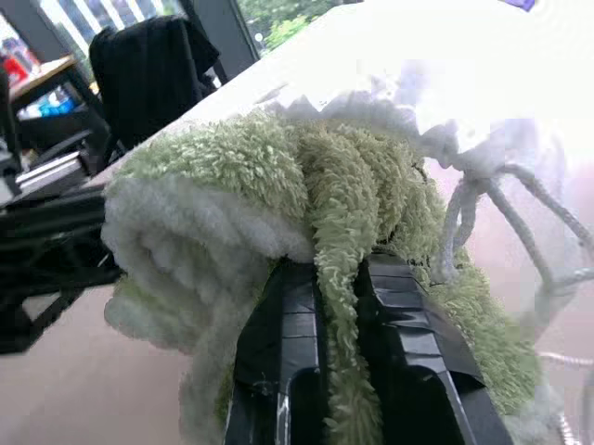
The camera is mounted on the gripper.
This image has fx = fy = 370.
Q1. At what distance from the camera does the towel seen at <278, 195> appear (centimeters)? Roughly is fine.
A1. 7 cm

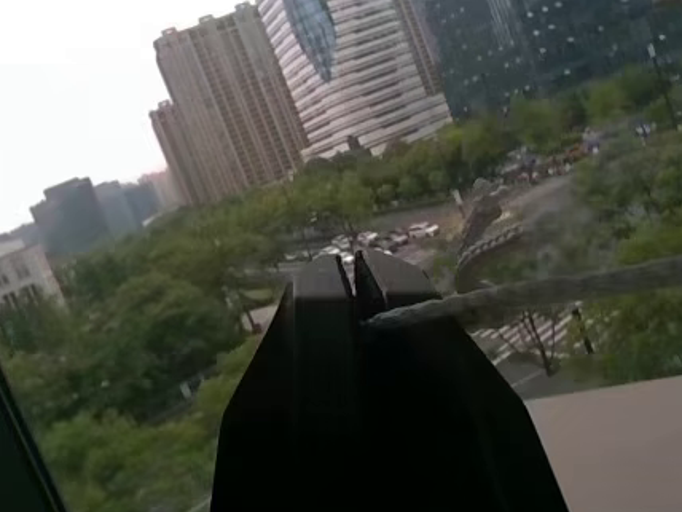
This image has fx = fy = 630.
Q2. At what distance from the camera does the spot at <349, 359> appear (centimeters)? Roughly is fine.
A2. 7 cm

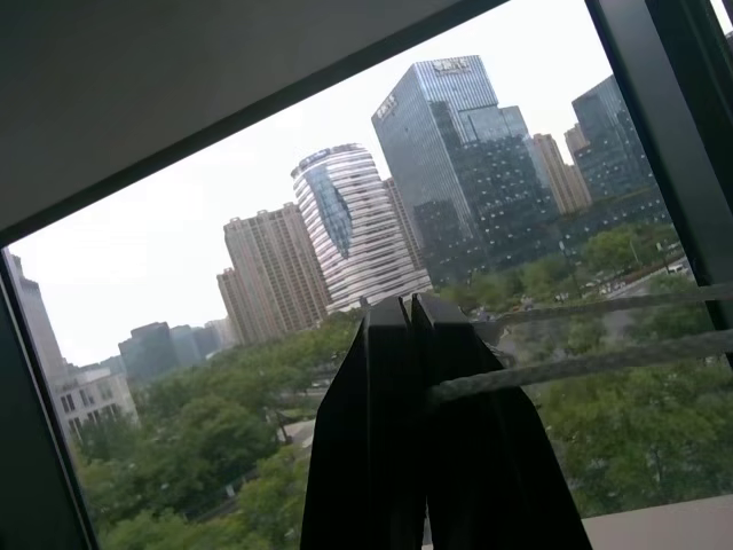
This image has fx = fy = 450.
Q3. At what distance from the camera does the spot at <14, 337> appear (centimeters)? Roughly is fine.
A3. 126 cm

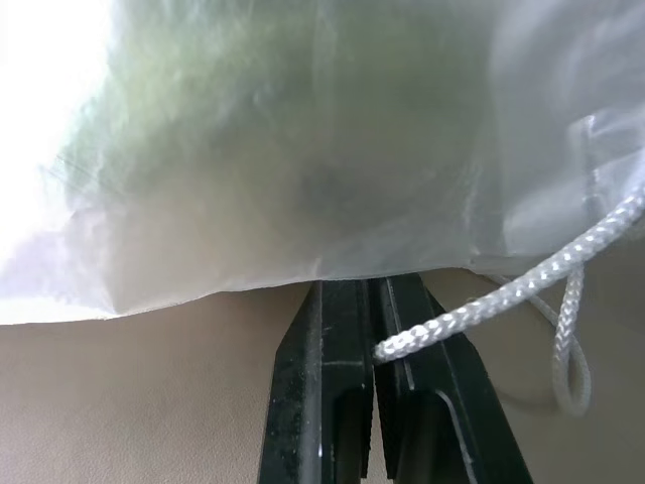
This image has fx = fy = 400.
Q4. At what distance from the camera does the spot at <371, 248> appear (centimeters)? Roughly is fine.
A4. 7 cm

